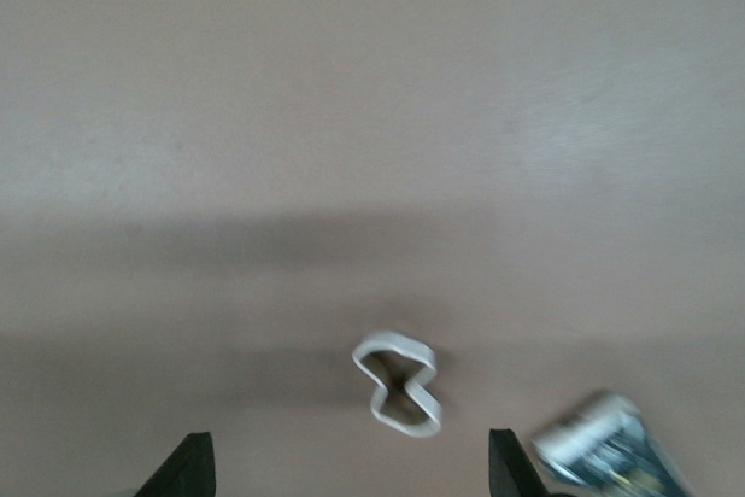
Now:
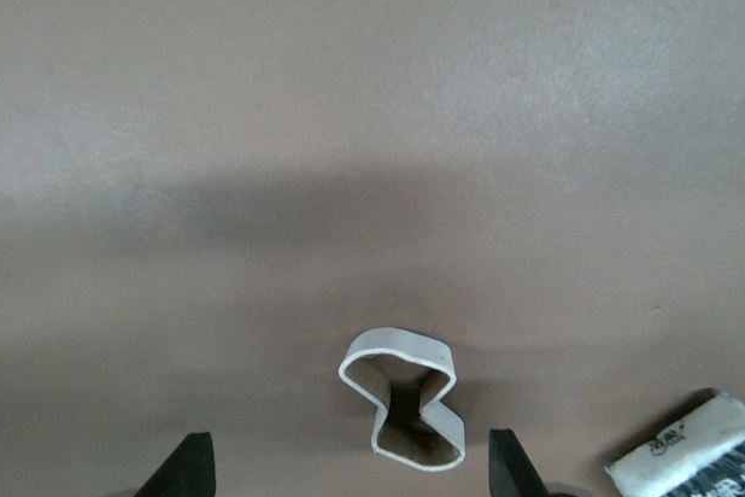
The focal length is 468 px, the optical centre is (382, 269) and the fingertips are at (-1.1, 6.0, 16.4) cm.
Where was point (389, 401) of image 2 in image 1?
[388, 384]
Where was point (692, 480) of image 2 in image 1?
[591, 449]
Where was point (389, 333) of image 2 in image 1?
[390, 331]
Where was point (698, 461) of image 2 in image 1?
[595, 437]
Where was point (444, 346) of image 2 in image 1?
[428, 346]
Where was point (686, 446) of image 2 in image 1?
[587, 426]
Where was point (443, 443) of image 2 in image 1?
[425, 416]
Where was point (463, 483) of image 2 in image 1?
[438, 448]
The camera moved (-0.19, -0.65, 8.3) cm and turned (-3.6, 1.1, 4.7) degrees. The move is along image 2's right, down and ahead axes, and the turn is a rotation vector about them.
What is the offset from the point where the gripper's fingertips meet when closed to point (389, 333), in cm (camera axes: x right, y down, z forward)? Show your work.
Match in image 1: (390, 331)
Lens distortion: small
Without the rotation = (390, 331) rotated by (3.6, -1.1, -4.7) degrees = (385, 301)
Parallax in y = 301 - 333 = -32 px
Pixels from centre = 301 - 269 = 32 px
Depth = (focal length * move down - pixels from centre * move ahead) / parallax = (468 * (-0.65) - 32 * 8.3) / (-32) = (-304.2 - 265.6) / (-32) = -569.8 / (-32) = 17.8 cm
Right of the camera = (x - centre x) * depth / focal length = (389 - 382) * 17.8 / 468 = 0.3 cm
Down from the camera = (y - centre y) * depth / focal length = (333 - 269) * 17.8 / 468 = 2.4 cm
Offset = (right, down, depth) - fingertips = (0.3, 2.4, 17.8) - (-1.1, 6.0, 16.4) = (1.4, -3.6, 1.4) cm
Would the fingertips close on that exact spot? no
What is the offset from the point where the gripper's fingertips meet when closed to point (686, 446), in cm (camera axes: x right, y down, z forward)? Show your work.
Match in image 1: (587, 426)
Lens distortion: small
Without the rotation = (587, 426) rotated by (3.6, -1.1, -4.7) degrees = (584, 376)
Parallax in x = 584 - 686 = -102 px
Pixels from centre = 584 - 382 = 202 px
Depth = (focal length * move right - pixels from centre * move ahead) / parallax = (468 * (-0.19) - 202 * 8.3) / (-102) = (-88.92 - 1676.6) / (-102) = -1765.52 / (-102) = 17.3 cm
Right of the camera ~ 11.3 cm
Down from the camera ~ 6.7 cm
Offset = (right, down, depth) - fingertips = (11.3, 6.7, 17.3) - (-1.1, 6.0, 16.4) = (12.4, 0.7, 0.9) cm
Would the fingertips close on that exact spot? no
